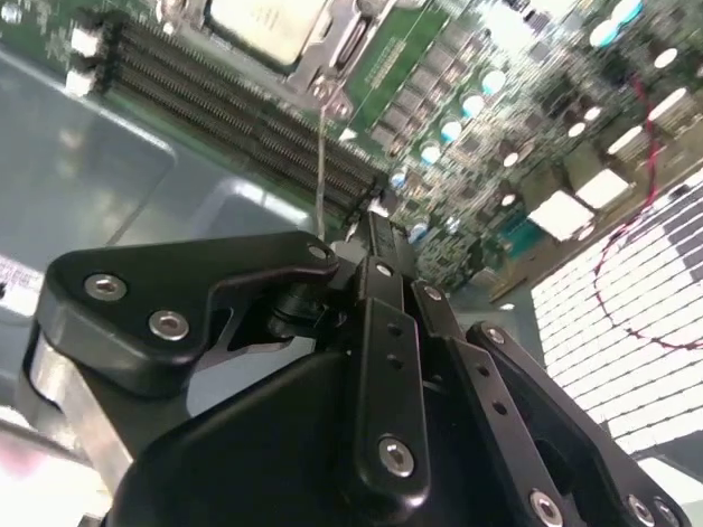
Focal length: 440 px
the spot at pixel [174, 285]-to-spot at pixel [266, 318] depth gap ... 1.1 inches
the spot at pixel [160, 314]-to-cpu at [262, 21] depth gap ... 4.2 inches
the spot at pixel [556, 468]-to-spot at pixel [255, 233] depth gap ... 5.3 inches
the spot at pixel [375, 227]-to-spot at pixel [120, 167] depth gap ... 2.2 inches
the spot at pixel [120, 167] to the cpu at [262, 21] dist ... 3.6 inches
